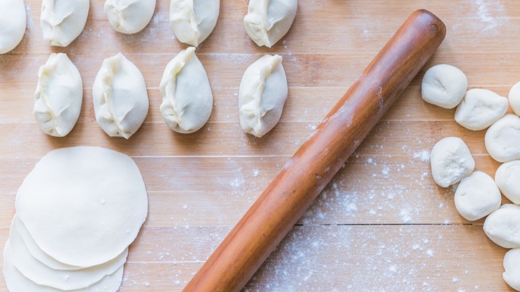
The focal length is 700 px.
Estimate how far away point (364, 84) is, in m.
0.469
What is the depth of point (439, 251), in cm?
48.8
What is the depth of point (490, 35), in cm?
49.6
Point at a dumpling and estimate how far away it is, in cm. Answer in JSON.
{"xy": [185, 93], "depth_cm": 47.7}
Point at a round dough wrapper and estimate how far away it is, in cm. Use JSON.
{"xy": [83, 204], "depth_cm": 48.1}
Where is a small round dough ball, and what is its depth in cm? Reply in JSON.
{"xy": [451, 161], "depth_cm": 48.1}
